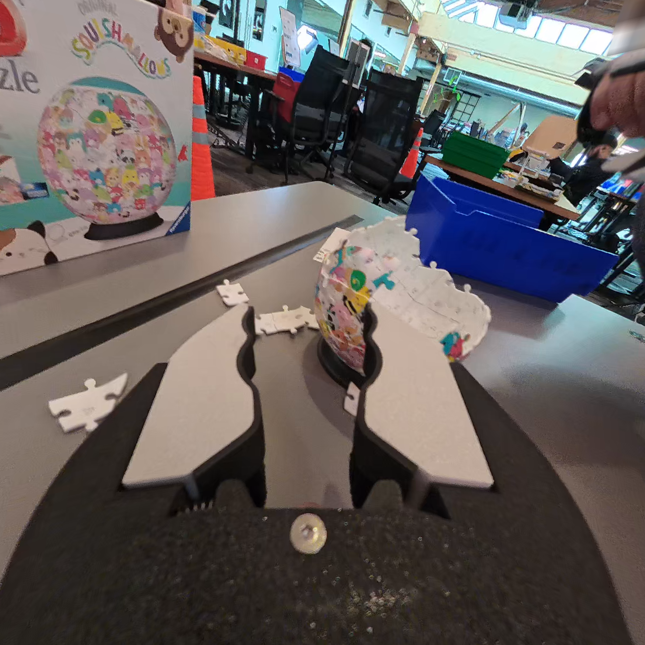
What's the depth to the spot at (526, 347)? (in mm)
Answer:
381 mm
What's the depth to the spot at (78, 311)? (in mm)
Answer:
224 mm
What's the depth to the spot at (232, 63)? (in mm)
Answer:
2128 mm
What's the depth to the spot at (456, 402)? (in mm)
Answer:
79 mm
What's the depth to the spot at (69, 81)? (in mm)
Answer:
208 mm
